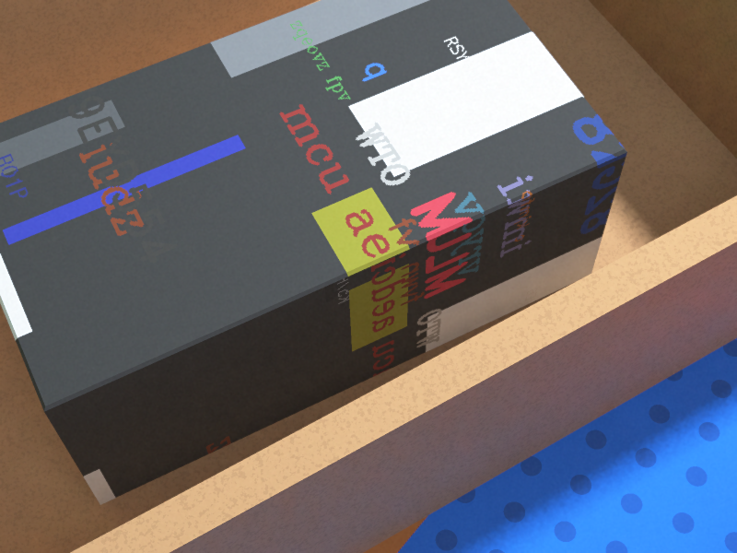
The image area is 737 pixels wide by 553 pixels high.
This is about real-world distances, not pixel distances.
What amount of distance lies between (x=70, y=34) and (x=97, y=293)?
12.6 centimetres

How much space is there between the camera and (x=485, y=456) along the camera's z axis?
0.32 meters

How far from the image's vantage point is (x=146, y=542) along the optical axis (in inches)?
9.89

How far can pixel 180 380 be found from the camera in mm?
295

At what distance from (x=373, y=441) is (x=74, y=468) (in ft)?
0.38

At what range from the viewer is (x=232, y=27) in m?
0.42

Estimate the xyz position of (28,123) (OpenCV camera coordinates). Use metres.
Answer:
(-0.094, -0.042, 0.319)

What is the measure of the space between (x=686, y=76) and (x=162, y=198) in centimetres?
19.2

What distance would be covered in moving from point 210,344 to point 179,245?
2.9 cm

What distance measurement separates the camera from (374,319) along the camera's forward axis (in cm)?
32.0

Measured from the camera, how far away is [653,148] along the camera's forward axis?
0.39 metres

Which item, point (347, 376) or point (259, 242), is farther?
point (347, 376)

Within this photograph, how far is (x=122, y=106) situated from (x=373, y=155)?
7.2 cm

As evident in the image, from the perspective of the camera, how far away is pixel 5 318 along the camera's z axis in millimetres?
363

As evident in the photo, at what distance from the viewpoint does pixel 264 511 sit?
261 millimetres

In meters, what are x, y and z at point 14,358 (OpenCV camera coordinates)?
(-0.109, 0.025, 0.356)

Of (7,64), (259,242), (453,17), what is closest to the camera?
(259,242)

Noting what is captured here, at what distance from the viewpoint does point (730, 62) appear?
14.61 inches

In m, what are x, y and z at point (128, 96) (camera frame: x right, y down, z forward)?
(-0.067, -0.050, 0.324)

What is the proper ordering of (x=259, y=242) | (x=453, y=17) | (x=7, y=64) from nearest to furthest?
(x=259, y=242)
(x=453, y=17)
(x=7, y=64)

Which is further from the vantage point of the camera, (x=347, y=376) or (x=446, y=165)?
(x=347, y=376)

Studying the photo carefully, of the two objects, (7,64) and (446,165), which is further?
(7,64)
